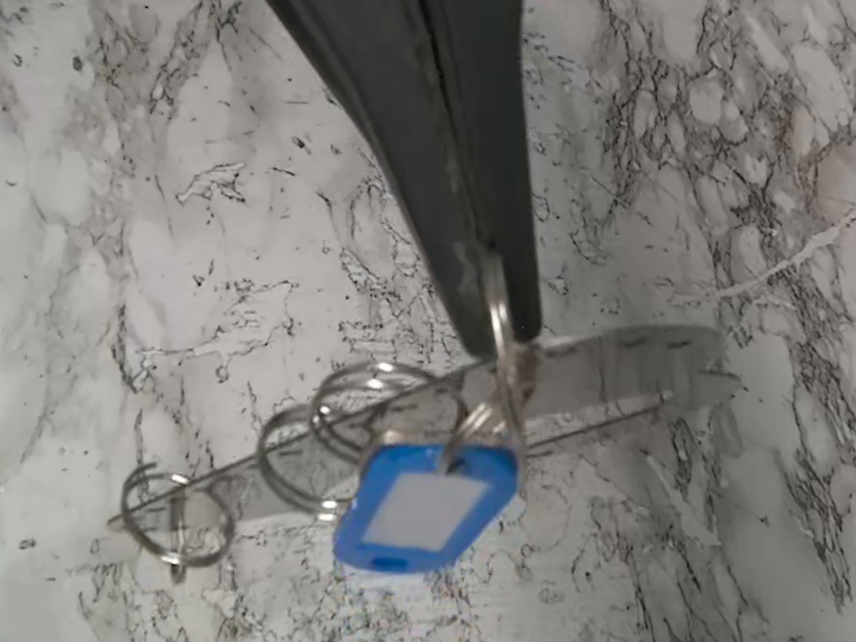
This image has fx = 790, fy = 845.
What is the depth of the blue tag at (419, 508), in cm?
12.2
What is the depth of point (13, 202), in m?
0.310
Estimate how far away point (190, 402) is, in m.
0.304
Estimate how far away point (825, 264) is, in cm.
44.3
